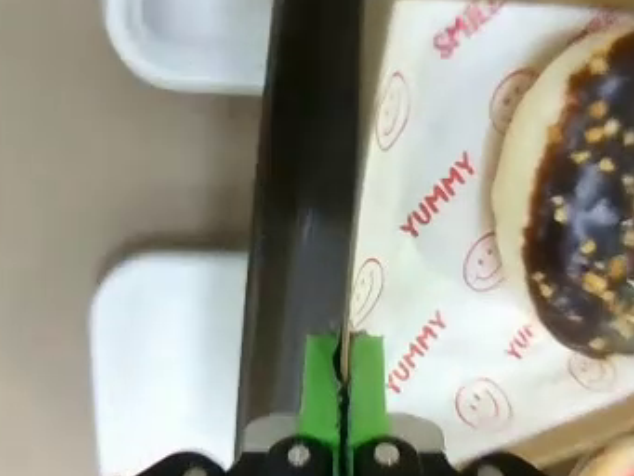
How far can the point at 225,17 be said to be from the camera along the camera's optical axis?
0.372m

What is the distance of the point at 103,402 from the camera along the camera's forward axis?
17.47 inches

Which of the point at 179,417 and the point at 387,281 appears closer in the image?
the point at 387,281

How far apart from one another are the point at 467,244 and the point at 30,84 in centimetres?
29.5

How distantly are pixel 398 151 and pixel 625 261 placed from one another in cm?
7.1

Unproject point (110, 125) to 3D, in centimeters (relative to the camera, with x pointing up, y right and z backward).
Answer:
(6.7, -12.6, -39.2)

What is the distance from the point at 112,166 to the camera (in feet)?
1.323

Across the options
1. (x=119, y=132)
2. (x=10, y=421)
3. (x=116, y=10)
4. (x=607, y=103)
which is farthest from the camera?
(x=10, y=421)

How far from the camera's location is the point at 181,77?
36.2 centimetres

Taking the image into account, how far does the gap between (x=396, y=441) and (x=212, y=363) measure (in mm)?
379

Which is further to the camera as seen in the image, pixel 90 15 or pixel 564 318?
pixel 90 15

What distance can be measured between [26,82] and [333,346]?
30.5cm

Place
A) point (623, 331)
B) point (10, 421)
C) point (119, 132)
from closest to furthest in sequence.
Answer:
point (623, 331), point (119, 132), point (10, 421)

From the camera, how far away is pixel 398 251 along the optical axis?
0.577 ft

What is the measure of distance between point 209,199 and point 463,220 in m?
0.272

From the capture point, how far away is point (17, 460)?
477 millimetres

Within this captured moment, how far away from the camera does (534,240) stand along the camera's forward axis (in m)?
0.169

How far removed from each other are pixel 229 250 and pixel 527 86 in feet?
0.987

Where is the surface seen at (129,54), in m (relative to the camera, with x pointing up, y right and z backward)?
(0.099, -0.104, -0.351)

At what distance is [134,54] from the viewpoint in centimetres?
35.1

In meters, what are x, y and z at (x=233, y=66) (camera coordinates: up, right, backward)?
(0.097, -0.048, -0.372)

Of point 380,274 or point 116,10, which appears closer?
point 380,274

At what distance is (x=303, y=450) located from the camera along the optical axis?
0.357 ft
